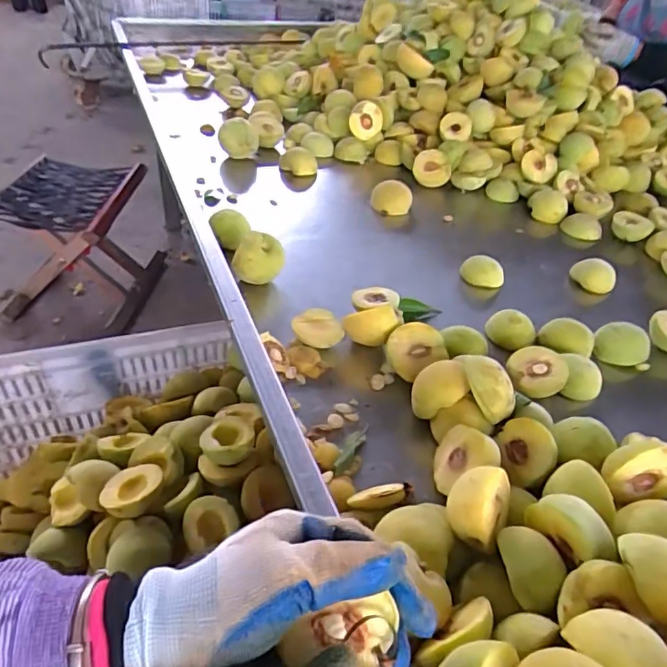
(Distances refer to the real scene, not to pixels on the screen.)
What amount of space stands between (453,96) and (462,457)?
713 millimetres

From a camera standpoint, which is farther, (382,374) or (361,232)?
(361,232)

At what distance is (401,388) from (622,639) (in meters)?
0.269

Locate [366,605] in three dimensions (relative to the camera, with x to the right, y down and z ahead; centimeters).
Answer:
(1.5, 12.6, 24.4)

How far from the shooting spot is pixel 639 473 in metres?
0.391

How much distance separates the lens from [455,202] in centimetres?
81.9

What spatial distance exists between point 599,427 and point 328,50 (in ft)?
3.092

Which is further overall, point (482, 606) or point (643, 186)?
point (643, 186)

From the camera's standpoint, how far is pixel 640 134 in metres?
0.953

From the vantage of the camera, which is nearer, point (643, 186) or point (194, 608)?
point (194, 608)

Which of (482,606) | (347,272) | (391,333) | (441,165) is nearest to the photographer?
(482,606)

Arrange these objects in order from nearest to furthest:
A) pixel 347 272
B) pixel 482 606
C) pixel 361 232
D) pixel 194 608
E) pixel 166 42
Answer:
1. pixel 194 608
2. pixel 482 606
3. pixel 347 272
4. pixel 361 232
5. pixel 166 42

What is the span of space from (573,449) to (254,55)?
3.448 ft

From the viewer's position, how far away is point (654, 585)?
0.986 ft

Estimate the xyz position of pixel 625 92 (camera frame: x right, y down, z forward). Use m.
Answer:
(0.535, -0.440, 0.979)

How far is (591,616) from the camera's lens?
0.967 feet

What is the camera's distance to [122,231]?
1339mm

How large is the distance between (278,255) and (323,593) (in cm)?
40.5

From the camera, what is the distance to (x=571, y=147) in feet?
2.842

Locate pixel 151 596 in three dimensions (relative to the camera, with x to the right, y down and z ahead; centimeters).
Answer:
(-7.9, 11.4, 22.9)

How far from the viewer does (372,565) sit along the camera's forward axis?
23.2 centimetres

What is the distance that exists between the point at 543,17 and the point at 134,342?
2.897ft

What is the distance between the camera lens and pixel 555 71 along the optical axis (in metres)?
0.889
